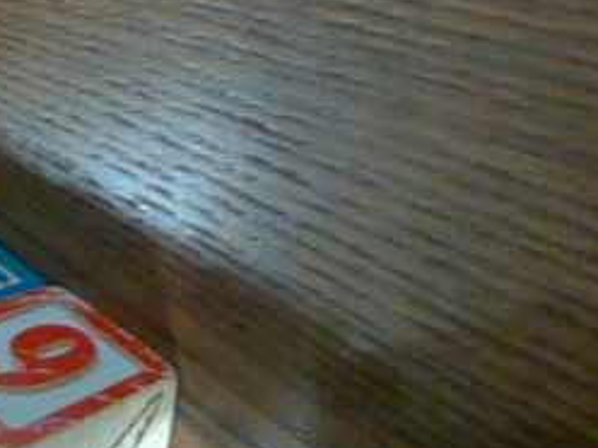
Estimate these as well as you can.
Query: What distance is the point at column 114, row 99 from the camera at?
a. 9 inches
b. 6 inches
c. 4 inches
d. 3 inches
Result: c
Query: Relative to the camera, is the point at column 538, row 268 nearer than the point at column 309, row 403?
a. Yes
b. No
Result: a
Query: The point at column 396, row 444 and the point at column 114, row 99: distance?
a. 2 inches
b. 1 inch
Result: a
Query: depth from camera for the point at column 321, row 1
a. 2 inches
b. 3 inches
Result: b
